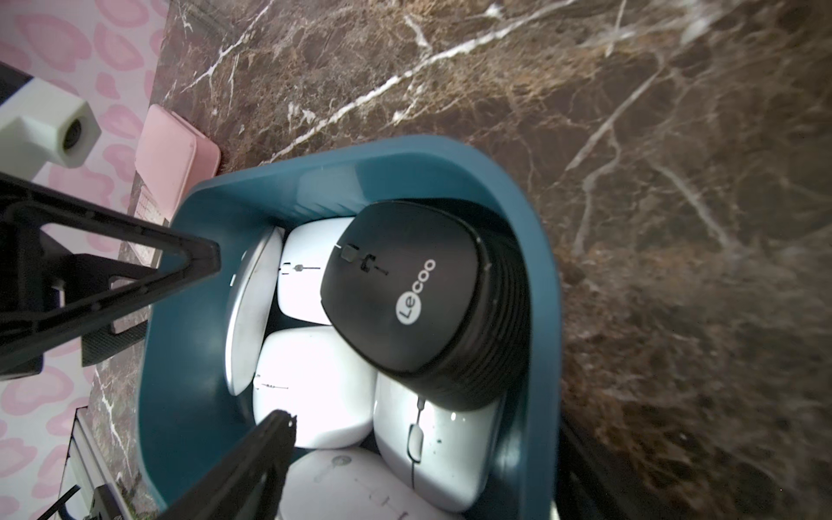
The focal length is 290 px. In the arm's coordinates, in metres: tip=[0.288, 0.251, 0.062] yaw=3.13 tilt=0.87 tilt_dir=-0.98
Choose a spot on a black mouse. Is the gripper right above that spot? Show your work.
Black mouse: pixel (395, 289)
Spot straight below the gripper: (446, 411)
Gap right in the picture ≈ -0.009 m
Gap up in the picture ≈ 0.043 m
Picture right, in the arm's axes = (cos(yaw), sin(yaw)) = (cos(3.13), sin(3.13)) = (-1.000, 0.012)
Picture up, in the arm's axes = (-sin(yaw), cos(yaw)) = (-0.012, -1.000)
Move = gap right × picture right + gap up × picture up = -0.009 × (-1.000, 0.012) + 0.043 × (-0.012, -1.000) = (0.008, -0.043) m
New position = tip + move = (0.288, 0.251) + (0.008, -0.043) = (0.296, 0.208) m
Distance to move = √(0.008² + (-0.043)²) = 0.044 m
Lined up (within 0.02 m)? 0.044 ≥ 0.02, so no
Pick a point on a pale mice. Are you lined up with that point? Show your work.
Pale mice: pixel (315, 386)
Spot straight below the gripper: (446, 411)
Gap right in the picture ≈ -0.071 m
Gap up in the picture ≈ 0.002 m
Picture right, in the arm's axes = (cos(yaw), sin(yaw)) = (cos(3.13), sin(3.13)) = (-1.000, 0.012)
Picture up, in the arm's axes = (-sin(yaw), cos(yaw)) = (-0.012, -1.000)
Move = gap right × picture right + gap up × picture up = -0.071 × (-1.000, 0.012) + 0.002 × (-0.012, -1.000) = (0.071, -0.003) m
New position = tip + move = (0.288, 0.251) + (0.071, -0.003) = (0.359, 0.248) m
Distance to move = √(0.071² + (-0.003)²) = 0.071 m
Lined up (within 0.02 m)? 0.071 ≥ 0.02, so no
